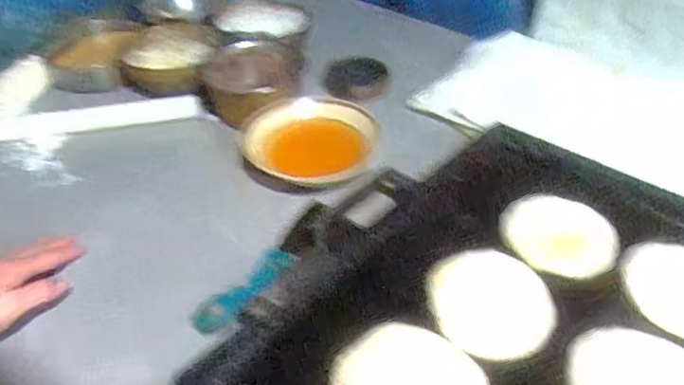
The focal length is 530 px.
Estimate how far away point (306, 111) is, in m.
0.62
